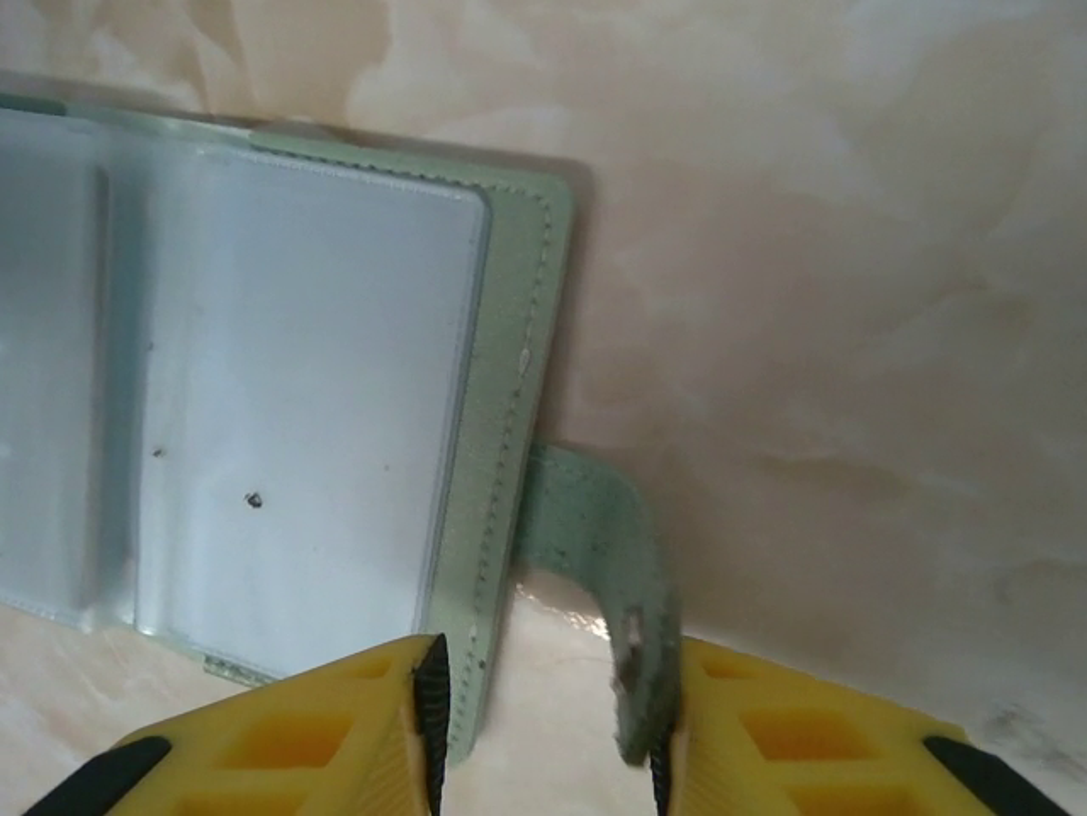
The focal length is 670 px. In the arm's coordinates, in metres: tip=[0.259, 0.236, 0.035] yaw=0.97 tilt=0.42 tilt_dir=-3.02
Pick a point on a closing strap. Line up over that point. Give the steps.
Closing strap: at (595, 529)
Going straight down, the gripper lands at: (584, 603)
Error right in the image ≈ 0.002 m
Error up in the image ≈ 0.013 m
Image right, in the arm's axes = (cos(yaw), sin(yaw)) = (cos(0.97), sin(0.97)) = (0.565, 0.825)
Image up, in the arm's axes = (-sin(yaw), cos(yaw)) = (-0.825, 0.565)
Move = error right × image right + error up × image up = 0.002 × (0.565, 0.825) + 0.013 × (-0.825, 0.565) = (-0.010, 0.009) m
New position = tip + move = (0.259, 0.236) + (-0.010, 0.009) = (0.249, 0.245) m
Length of the move = √((-0.010)² + 0.009²) = 0.013 m
Already lined up (within 0.02 m)? 0.013 < 0.02, so yes
